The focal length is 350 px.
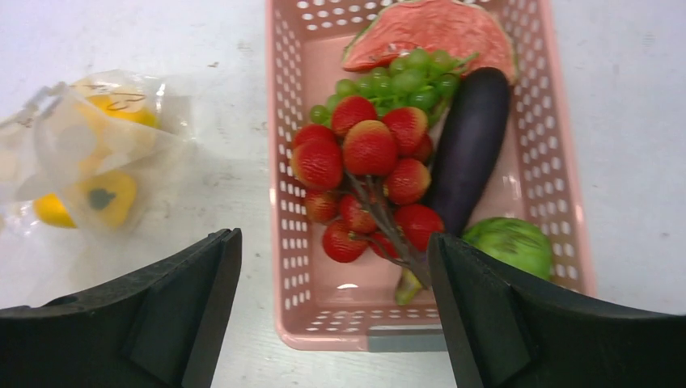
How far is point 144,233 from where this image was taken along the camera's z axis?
1.209 ft

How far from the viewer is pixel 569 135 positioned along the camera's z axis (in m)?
0.23

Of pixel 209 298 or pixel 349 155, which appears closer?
pixel 209 298

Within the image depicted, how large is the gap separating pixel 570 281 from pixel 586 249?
28 mm

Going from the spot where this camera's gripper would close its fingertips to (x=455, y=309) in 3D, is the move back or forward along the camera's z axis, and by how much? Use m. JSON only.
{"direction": "back", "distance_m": 0.034}

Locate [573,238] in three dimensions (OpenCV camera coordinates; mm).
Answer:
(151, 29, 226)

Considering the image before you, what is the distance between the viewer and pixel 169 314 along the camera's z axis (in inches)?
3.43

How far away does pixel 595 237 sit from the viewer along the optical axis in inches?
11.51

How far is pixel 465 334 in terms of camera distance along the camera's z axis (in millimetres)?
106

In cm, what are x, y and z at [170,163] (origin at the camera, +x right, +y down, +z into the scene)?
(-18.2, -3.2, 37.5)

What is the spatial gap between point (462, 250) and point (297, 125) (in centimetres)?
23.4

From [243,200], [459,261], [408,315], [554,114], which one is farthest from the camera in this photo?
[243,200]

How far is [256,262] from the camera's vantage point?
0.34 meters

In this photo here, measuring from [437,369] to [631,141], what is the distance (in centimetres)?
25.7

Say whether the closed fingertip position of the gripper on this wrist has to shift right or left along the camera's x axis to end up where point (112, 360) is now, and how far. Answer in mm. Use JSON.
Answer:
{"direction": "left", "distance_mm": 40}

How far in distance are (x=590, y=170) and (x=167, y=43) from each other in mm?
451

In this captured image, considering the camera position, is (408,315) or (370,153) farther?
(408,315)

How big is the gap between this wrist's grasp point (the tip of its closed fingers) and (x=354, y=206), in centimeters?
11.8

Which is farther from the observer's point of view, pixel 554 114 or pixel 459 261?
pixel 554 114

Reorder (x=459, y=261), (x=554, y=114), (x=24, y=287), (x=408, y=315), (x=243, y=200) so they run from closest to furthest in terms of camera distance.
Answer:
(x=459, y=261), (x=554, y=114), (x=408, y=315), (x=243, y=200), (x=24, y=287)

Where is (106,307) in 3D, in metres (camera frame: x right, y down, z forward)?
(-0.045, 0.022, 0.066)

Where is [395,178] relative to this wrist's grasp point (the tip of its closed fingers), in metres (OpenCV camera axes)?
(0.043, -0.029, 0.106)

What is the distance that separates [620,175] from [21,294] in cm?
61.3

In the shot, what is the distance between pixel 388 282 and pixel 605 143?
0.22 m

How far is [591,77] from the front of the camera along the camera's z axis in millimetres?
310

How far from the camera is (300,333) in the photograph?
24.5cm

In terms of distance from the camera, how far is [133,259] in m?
0.37
